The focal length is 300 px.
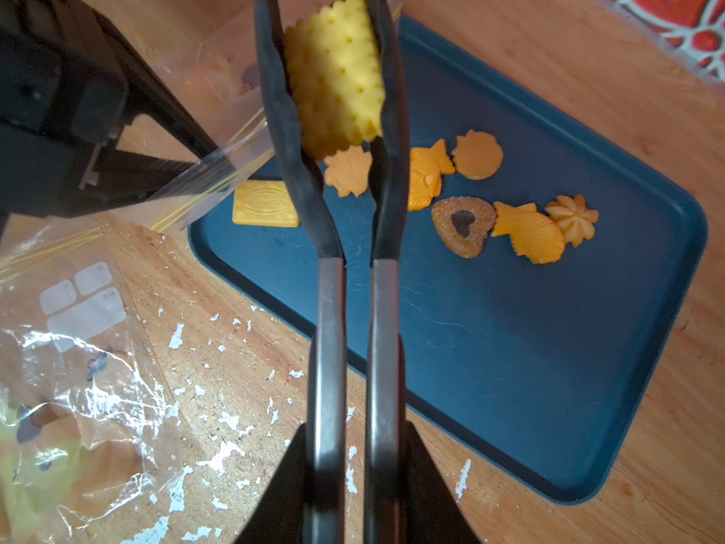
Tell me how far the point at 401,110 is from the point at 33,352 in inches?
12.94

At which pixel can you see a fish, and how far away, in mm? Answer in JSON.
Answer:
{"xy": [530, 230], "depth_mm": 252}

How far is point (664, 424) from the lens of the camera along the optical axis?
0.864ft

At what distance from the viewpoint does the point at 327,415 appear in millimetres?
73

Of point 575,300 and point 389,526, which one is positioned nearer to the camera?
point 389,526

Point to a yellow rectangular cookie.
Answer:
[335, 75]

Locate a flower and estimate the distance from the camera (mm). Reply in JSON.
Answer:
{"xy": [573, 218], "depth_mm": 258}

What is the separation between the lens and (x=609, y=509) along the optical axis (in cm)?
25.4

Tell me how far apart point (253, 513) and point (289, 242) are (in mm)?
208

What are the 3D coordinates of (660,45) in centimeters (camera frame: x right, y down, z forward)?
(29.1, -20.6, 29.8)

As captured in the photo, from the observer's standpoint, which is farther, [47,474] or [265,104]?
[47,474]

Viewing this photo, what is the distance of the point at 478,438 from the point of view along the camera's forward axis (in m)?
0.251

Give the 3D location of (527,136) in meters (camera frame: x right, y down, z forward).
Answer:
(0.148, -0.114, 0.276)

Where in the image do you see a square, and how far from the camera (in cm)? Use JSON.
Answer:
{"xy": [265, 209], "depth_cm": 24.8}

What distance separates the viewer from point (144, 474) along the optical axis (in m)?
0.235

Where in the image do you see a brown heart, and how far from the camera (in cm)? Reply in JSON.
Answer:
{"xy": [462, 225], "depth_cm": 25.4}

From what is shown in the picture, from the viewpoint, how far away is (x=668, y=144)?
0.288 metres

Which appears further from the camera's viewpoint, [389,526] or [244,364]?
[244,364]

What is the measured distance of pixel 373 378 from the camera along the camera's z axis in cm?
7.6

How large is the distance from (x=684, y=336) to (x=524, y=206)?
177 millimetres

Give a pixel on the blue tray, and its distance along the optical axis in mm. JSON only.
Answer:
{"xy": [519, 352], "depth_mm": 258}

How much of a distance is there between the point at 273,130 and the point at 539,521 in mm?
324

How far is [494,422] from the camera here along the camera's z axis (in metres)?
0.252
